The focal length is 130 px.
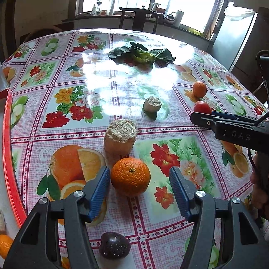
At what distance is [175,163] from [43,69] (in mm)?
340

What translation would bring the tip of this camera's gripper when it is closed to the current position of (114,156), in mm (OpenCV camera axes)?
(-27, -12, 9)

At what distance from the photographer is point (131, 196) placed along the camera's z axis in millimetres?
102

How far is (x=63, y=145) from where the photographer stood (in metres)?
0.135

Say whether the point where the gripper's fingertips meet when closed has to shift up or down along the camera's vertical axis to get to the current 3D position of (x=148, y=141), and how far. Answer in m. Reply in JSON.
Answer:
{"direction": "up", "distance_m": 0.027}

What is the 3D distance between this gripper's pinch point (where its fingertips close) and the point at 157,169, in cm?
2.3

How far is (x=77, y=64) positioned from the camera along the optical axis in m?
0.240

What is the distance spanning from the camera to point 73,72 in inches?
8.84

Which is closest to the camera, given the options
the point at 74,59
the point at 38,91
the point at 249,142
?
the point at 249,142

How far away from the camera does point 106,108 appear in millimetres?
178

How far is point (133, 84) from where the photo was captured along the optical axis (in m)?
0.224

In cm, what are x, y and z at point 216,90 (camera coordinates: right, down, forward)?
(22.6, -12.4, 28.7)

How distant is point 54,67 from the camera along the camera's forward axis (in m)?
0.228

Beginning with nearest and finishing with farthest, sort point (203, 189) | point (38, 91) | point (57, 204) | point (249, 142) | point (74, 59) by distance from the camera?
point (57, 204), point (249, 142), point (203, 189), point (38, 91), point (74, 59)

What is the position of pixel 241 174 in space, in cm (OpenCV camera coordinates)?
(17.8, 6.6, 14.9)

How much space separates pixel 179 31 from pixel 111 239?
69.99 inches

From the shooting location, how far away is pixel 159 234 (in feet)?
0.311

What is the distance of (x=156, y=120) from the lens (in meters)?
0.182

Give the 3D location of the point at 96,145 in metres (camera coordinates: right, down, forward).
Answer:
(-0.044, 0.013, 0.144)

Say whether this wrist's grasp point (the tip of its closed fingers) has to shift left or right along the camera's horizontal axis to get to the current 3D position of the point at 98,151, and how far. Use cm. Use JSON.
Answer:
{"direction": "left", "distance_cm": 4.6}

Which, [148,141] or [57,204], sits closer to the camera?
[57,204]

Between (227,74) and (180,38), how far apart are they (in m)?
1.248

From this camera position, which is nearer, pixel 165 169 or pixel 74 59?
pixel 165 169

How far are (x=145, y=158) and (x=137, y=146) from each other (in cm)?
1.7

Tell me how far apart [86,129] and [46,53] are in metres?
0.303

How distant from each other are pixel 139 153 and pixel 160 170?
3.1 centimetres
